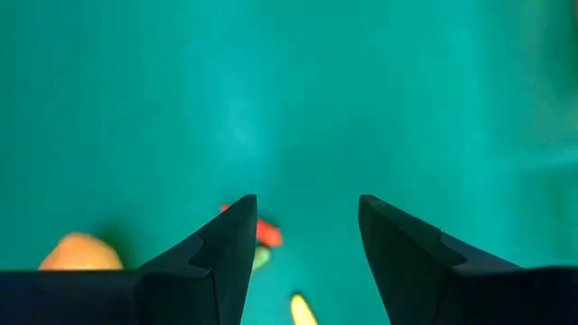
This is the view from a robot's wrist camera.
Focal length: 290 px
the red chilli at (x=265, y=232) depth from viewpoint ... 25 cm.
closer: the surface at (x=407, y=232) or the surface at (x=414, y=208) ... The surface at (x=407, y=232).
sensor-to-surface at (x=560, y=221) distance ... 26 cm.
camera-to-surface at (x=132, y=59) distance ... 25 cm.
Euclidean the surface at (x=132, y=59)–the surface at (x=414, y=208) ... 28 cm.
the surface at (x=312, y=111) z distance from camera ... 25 cm.
